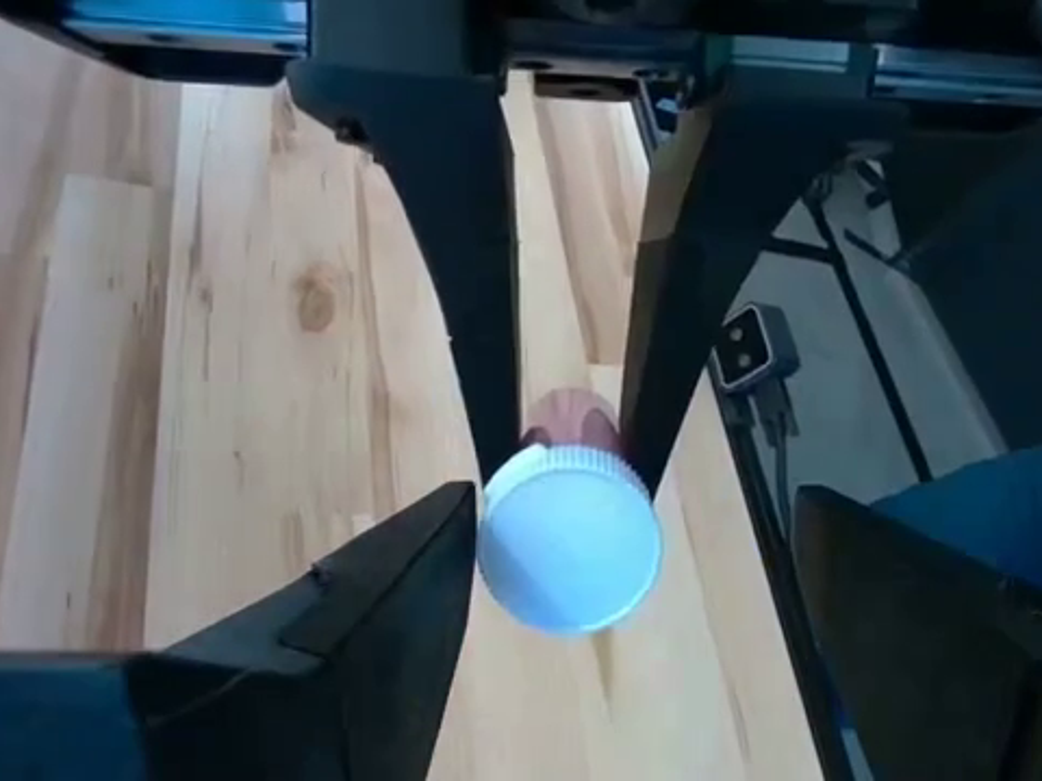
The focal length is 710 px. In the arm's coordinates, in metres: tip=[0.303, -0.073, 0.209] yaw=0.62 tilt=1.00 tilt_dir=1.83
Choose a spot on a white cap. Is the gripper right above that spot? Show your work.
White cap: at (569, 539)
Where the gripper would land: (345, 709)
Offset right in the picture ≈ -0.014 m (as if seen from straight overhead; perspective puts the point's pixel right of the landing spot)
Offset up in the picture ≈ -0.006 m (as if seen from straight overhead; perspective puts the point's pixel above the landing spot)
Picture right, in the arm's axes = (cos(yaw), sin(yaw)) = (cos(0.62), sin(0.62)) = (0.814, 0.581)
Picture up, in the arm's axes = (-sin(yaw), cos(yaw)) = (-0.581, 0.814)
Move = offset right × picture right + offset up × picture up = -0.014 × (0.814, 0.581) + (-0.006) × (-0.581, 0.814) = (-0.008, -0.013) m
Target = tip + move = (0.303, -0.073) + (-0.008, -0.013) = (0.295, -0.086) m
Distance to move = √((-0.008)² + (-0.013)²) = 0.015 m
Lined up (within 0.02 m)? 0.015 < 0.02, so yes
